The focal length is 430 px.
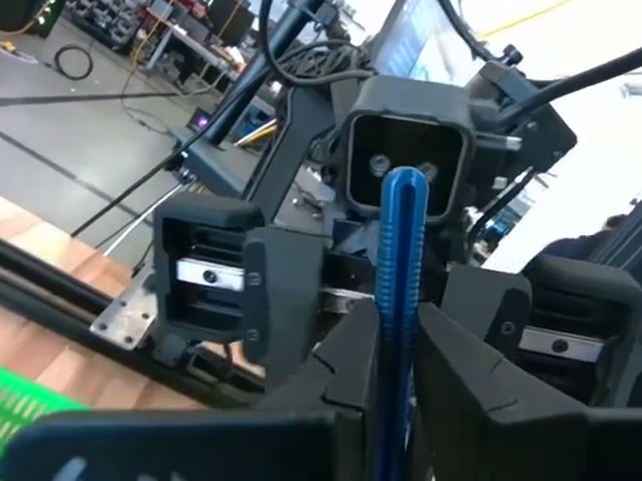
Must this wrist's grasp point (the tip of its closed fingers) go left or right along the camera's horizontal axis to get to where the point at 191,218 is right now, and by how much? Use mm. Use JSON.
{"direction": "left", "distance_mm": 70}

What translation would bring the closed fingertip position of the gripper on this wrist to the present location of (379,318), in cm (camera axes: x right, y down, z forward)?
(-0.6, -0.3, -1.3)

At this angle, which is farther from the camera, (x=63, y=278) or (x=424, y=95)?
(x=63, y=278)

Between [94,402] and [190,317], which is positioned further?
[94,402]

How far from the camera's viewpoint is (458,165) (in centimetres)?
16.5

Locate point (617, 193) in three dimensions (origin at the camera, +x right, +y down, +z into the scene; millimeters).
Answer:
(2160, -347, 2982)

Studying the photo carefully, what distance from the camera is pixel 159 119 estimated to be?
4164 mm

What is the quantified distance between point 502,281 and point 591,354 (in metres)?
0.051

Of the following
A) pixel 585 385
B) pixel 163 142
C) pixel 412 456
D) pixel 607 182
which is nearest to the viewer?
pixel 412 456

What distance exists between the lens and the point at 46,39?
165.88 inches

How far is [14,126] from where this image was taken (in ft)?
8.913

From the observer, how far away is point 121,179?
2.976 meters

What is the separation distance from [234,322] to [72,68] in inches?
184.64

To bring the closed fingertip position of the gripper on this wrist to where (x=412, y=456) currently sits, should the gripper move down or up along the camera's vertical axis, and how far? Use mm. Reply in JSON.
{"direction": "down", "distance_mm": 38}

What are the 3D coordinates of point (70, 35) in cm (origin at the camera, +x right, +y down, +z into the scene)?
(-248.8, -204.6, 450.1)

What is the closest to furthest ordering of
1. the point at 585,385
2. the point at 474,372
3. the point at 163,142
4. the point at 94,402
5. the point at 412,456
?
the point at 474,372 < the point at 412,456 < the point at 585,385 < the point at 94,402 < the point at 163,142

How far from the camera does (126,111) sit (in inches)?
158.44

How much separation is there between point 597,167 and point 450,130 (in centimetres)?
375.6

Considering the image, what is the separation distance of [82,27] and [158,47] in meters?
0.824

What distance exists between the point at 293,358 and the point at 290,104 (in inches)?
15.88

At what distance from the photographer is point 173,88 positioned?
15.006 ft

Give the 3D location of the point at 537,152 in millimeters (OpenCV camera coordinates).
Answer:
(115, -47, 223)

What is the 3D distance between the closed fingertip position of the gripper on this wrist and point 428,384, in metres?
0.027

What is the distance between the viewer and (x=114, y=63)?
4.556 meters

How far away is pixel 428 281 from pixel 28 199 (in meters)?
2.552

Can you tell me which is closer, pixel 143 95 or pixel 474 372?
pixel 474 372

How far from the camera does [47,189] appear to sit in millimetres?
2413
